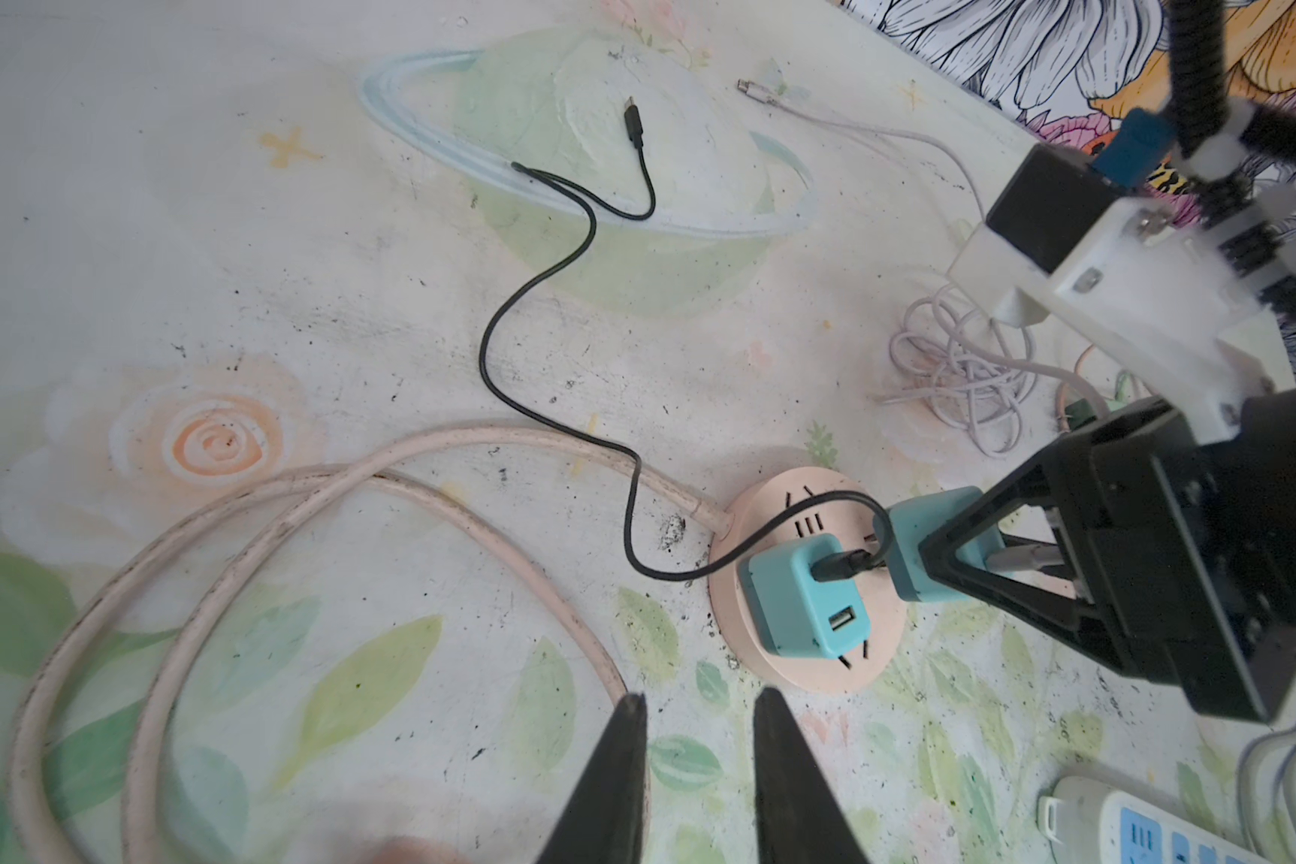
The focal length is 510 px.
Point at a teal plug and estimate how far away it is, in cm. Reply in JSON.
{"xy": [808, 614], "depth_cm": 19.9}
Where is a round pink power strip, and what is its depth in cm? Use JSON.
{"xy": [819, 674], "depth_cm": 22.8}
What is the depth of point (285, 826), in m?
0.17
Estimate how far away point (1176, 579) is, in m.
0.12
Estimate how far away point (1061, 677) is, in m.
0.33
